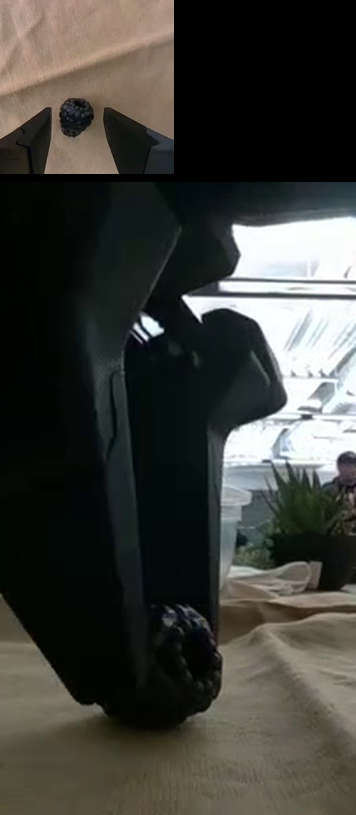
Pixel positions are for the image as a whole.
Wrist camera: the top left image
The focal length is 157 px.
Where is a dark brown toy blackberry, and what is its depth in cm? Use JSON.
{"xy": [76, 117], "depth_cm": 10.0}
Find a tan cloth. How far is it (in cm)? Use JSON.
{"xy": [56, 48], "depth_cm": 11.0}
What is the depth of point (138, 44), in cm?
11.2
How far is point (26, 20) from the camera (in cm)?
10.8
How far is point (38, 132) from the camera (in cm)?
7.0
